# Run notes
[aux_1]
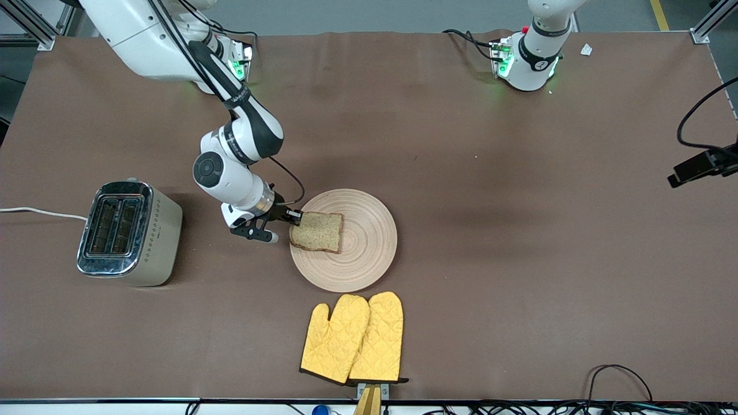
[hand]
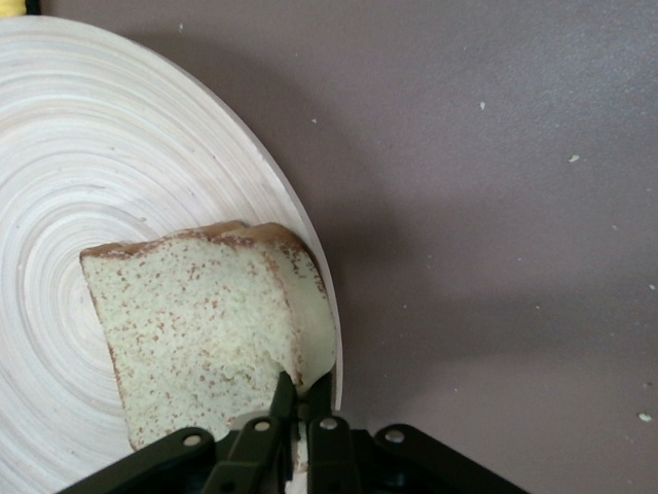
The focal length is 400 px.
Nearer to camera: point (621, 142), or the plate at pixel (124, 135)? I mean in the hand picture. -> point (621, 142)
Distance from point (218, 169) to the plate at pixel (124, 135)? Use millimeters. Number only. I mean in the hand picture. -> 55
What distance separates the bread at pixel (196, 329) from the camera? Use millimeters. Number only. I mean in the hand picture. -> 168
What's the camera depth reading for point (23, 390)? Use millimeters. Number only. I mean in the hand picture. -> 264
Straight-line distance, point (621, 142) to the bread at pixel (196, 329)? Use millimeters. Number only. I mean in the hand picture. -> 185
